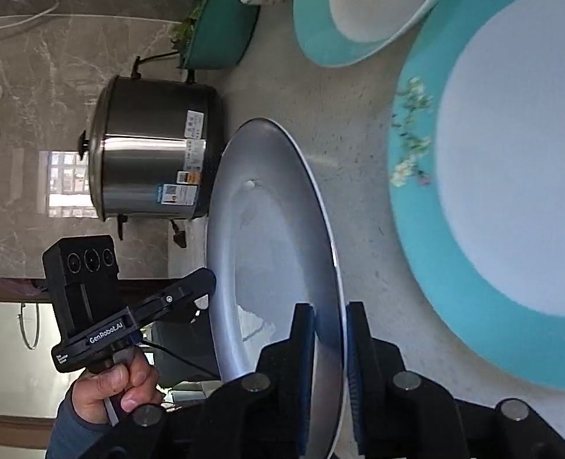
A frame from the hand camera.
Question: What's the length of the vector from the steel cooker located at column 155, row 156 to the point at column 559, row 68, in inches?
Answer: 17.3in

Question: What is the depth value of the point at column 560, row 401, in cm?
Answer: 9.8cm

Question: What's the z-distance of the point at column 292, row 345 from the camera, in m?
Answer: 0.096m

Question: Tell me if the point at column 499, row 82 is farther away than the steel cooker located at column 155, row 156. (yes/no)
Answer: no

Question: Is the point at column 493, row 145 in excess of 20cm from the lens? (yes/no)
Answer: no

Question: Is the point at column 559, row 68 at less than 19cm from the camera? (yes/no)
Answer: yes

